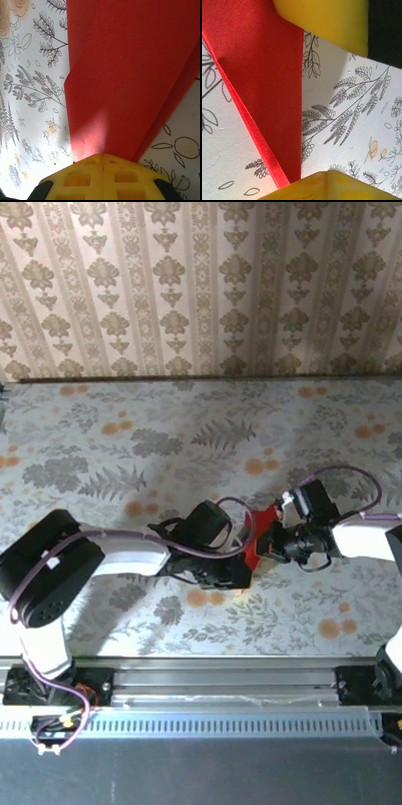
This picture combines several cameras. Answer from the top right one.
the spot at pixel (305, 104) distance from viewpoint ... 0.091 m
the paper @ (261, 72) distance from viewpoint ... 0.074 m
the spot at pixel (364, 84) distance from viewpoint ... 0.116 m
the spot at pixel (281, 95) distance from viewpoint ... 0.080 m
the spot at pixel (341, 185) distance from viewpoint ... 0.074 m
